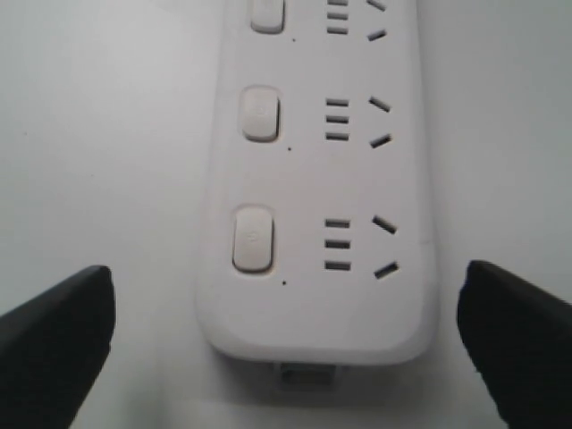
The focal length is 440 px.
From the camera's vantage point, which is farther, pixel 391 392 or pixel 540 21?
pixel 540 21

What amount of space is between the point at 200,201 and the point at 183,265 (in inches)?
1.02

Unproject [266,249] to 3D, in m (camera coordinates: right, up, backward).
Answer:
(-0.005, -0.015, -0.121)

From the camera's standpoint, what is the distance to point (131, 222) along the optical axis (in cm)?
16.7

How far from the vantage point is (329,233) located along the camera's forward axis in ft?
0.41

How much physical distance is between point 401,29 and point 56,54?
14.2 cm

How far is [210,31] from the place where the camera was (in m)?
0.20

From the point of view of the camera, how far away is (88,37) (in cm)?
19.4

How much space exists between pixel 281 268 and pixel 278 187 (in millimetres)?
24

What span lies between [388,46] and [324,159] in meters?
0.05

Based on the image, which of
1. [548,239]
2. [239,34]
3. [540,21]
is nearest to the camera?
[239,34]

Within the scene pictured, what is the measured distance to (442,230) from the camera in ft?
0.58

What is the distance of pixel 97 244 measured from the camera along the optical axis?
0.16 metres

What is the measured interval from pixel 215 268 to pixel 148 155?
3.04 inches

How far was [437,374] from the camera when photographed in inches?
6.16

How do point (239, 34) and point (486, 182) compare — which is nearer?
point (239, 34)

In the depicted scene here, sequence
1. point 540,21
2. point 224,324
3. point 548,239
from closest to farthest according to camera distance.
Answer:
point 224,324
point 548,239
point 540,21

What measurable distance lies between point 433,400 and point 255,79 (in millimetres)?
124

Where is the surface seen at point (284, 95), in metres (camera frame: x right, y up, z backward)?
(0.000, 0.032, -0.141)

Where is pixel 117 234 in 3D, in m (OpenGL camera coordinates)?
(-0.062, -0.015, -0.165)

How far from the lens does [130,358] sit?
15.0 cm

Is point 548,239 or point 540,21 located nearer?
point 548,239

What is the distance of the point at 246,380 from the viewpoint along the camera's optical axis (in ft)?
0.49
